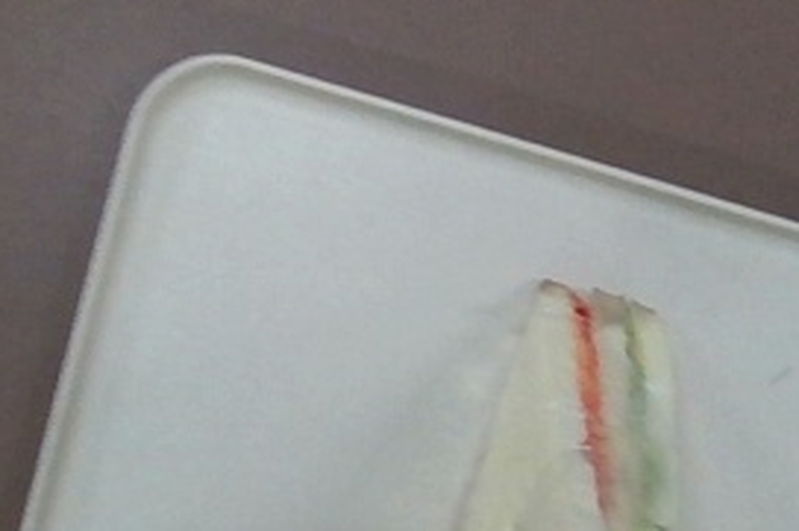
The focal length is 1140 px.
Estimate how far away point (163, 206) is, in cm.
42.2
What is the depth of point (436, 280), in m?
0.43
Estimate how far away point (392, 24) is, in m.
0.42
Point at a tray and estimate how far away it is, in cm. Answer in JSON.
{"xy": [236, 429], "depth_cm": 42.8}
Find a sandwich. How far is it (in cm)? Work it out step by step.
Pixel: (568, 485)
Edge pixels: (475, 468), (673, 509)
Apparent size = sqrt((673 - 475)^2 + (509 - 468)^2) = 202 px
Real size: about 7.5 cm
Distance = focal length * real size / apparent size = 1140 * 7.5 / 202 = 42.3 cm
